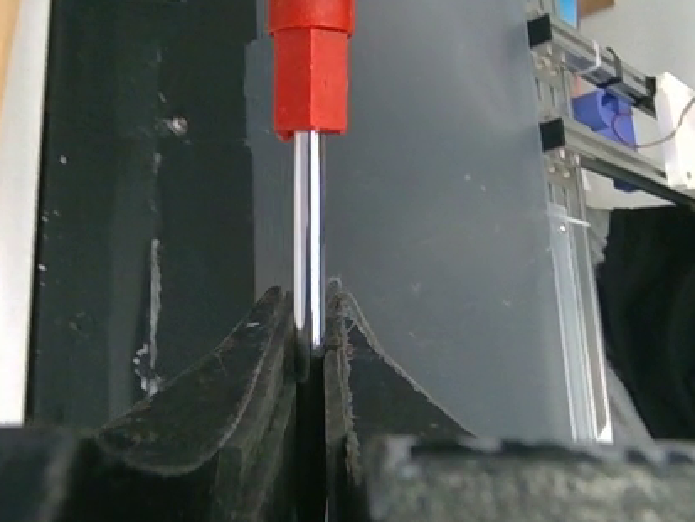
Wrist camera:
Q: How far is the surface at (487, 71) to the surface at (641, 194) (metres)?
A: 0.495
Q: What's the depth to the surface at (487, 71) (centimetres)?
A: 69.5
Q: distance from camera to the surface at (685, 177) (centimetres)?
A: 91.9
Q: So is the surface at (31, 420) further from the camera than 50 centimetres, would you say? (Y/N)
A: N
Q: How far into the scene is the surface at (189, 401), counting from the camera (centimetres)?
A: 8.7
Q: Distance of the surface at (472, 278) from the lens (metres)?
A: 0.617
